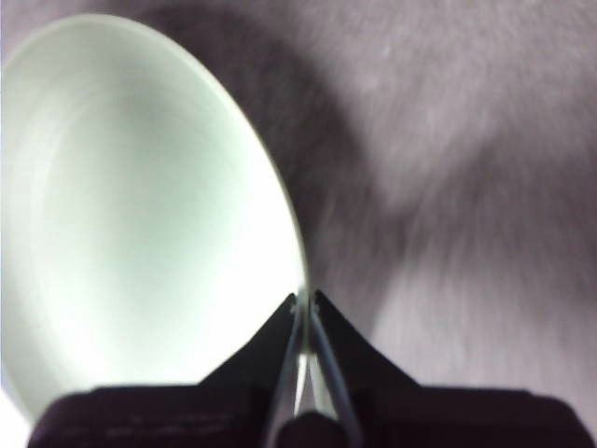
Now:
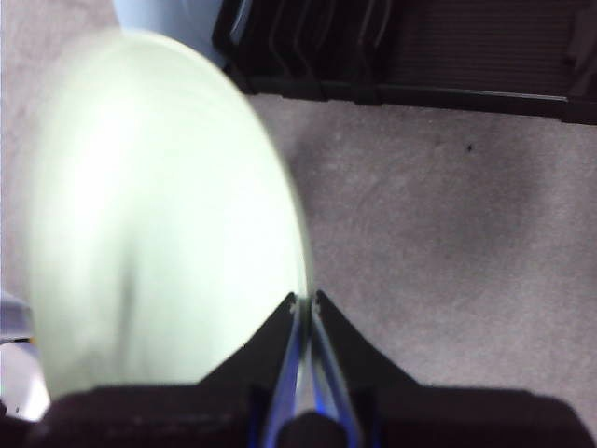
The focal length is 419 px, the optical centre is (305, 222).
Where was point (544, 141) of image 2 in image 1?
out of view
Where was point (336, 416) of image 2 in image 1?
on the gripper
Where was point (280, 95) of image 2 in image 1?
out of view
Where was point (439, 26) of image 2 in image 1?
out of view
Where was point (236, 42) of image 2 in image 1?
out of view
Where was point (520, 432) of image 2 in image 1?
on the gripper
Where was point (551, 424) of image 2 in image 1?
on the gripper
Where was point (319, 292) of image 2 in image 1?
on the gripper
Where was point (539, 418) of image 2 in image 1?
on the gripper
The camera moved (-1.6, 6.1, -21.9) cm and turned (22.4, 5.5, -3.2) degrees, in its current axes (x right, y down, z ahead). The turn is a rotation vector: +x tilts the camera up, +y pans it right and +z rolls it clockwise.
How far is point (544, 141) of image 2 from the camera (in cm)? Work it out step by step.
In image 1: out of view, so can't triangulate
Depth: about 30.1 cm
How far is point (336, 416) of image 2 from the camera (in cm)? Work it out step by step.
In image 1: it moves with the camera, so can't triangulate
Depth: about 8.7 cm
